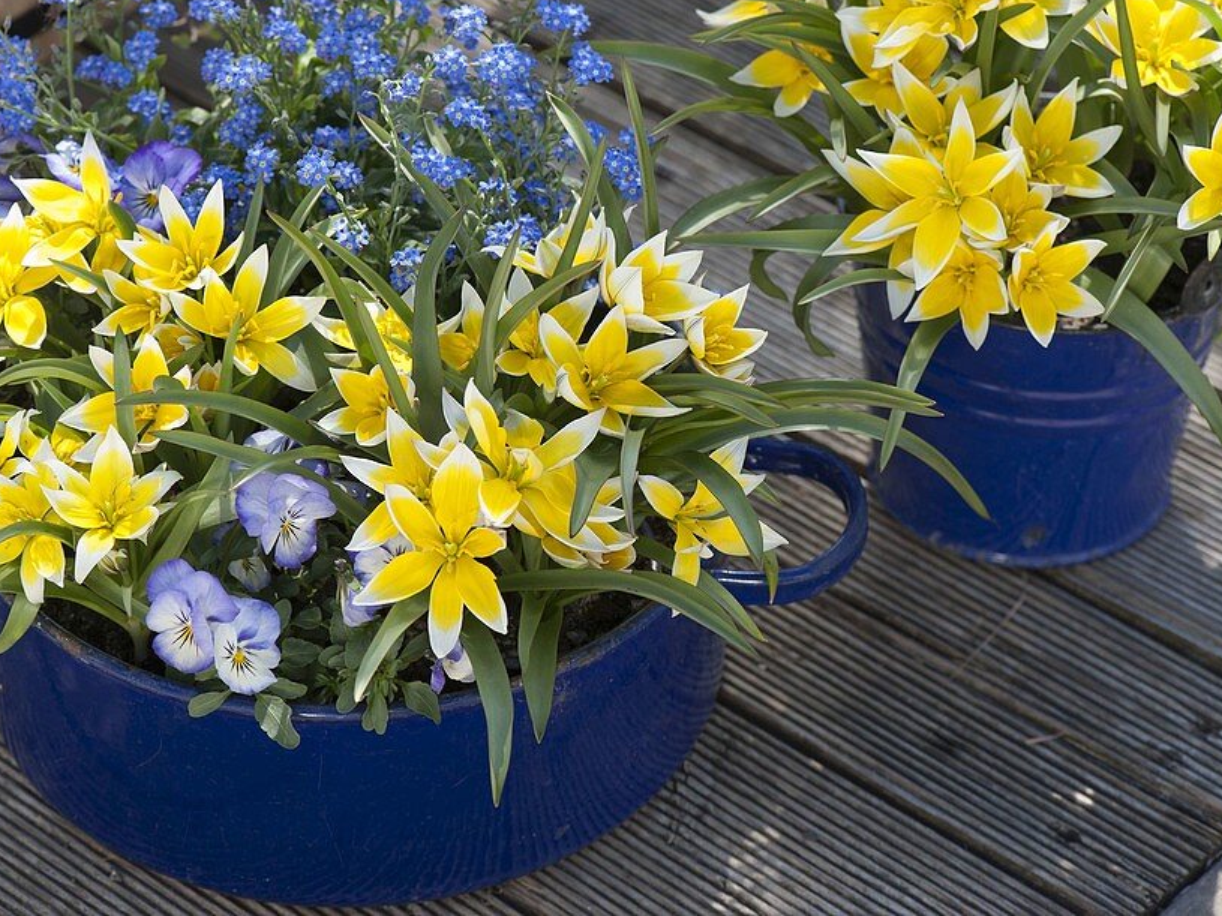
Q1. Along the viewing direction, how far away is the purple viola flower near 186,615? Measure in m.
A1. 1.081 m

Q2. I want to know how far the pot handle near 831,553 is from the camera. Measure in m.
A2. 1.160 m

Q3. The blue enamel pot near 353,771: more than 2 m from the lens or not?
A3. No

Q4. Range to the yellow star tulip flower near 444,553? Measure in m.
A4. 1.062 m

